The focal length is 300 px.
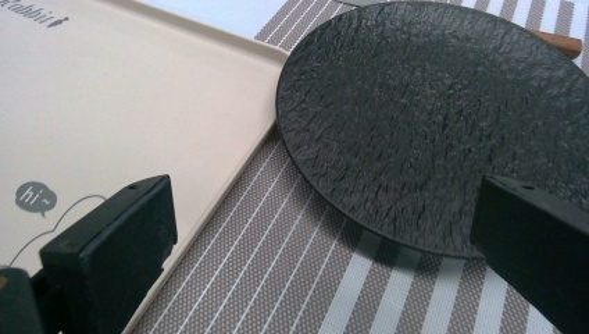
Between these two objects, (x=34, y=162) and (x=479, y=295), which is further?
(x=34, y=162)

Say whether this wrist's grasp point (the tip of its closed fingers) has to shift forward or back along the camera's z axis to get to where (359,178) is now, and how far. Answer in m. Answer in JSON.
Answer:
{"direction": "forward", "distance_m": 0.066}

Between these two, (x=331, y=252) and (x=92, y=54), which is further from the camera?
(x=92, y=54)

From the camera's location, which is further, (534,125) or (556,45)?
(556,45)

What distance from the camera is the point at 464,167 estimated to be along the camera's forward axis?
18.5 centimetres

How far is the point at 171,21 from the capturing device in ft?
0.898

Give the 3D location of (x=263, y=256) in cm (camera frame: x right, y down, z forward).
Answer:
(-1.8, 5.2, 17.4)

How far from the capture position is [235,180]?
187mm

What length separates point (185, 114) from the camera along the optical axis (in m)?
0.227

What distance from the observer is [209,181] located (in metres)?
0.198

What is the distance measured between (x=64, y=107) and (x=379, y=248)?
0.253 m

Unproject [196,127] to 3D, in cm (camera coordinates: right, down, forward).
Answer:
(-7.1, -2.9, 22.1)

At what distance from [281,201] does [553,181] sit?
6.25 inches

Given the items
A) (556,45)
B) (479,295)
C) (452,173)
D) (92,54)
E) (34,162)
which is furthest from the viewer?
(92,54)

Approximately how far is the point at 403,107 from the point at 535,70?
9.9cm

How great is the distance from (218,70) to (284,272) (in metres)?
0.169

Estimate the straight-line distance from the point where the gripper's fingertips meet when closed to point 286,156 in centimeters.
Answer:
9.6

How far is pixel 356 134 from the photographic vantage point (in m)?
0.199

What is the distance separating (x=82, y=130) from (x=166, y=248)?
0.191 m

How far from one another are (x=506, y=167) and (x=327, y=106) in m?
0.118

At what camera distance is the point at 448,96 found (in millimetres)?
216

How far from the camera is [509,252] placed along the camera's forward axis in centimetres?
7.9

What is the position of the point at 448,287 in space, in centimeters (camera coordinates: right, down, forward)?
(8.3, 6.5, 16.2)

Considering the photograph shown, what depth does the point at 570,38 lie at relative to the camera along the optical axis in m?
0.235

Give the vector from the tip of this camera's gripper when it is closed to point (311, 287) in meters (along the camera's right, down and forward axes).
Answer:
(0.001, 0.059, 0.052)

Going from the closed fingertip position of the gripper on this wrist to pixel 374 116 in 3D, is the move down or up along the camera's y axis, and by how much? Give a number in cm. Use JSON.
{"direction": "up", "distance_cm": 4.1}

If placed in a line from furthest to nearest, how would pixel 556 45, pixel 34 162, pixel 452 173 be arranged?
pixel 556 45 > pixel 34 162 > pixel 452 173
